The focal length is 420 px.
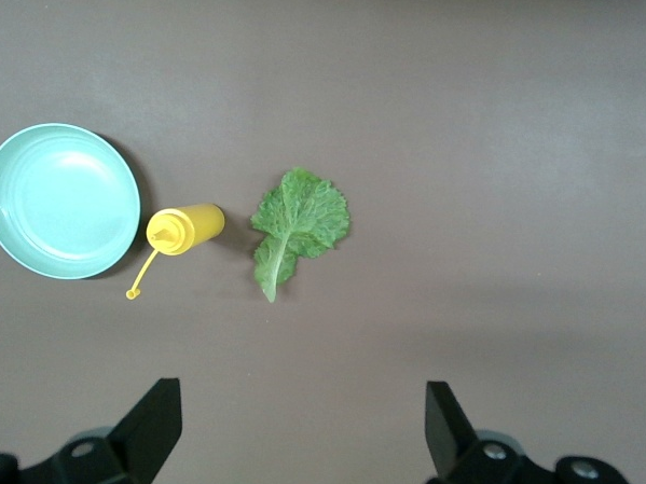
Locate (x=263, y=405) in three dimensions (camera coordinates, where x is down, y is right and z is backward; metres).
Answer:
(0.235, -0.085, -0.601)

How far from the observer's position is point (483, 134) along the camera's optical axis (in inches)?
21.17

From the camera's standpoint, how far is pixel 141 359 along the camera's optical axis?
23.38 inches

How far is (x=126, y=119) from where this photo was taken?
1.787 feet

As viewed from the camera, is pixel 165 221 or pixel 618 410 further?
pixel 618 410

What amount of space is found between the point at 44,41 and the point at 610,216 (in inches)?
30.48

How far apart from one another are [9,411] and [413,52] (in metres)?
0.749

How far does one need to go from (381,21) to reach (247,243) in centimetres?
33.4

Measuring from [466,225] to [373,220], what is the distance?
0.125 m

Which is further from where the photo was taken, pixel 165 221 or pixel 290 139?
pixel 290 139

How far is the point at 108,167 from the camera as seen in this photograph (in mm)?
546

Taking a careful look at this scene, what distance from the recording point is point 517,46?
0.521 meters

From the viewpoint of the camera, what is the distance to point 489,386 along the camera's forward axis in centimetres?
58.9

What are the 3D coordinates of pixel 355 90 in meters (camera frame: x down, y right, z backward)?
(-0.195, 0.042, -0.533)

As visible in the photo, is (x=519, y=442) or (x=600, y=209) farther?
(x=519, y=442)

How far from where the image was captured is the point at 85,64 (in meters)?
0.535

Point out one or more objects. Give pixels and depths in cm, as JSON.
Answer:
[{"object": "lettuce", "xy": [302, 216], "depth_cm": 54.1}]

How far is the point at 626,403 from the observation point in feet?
1.932
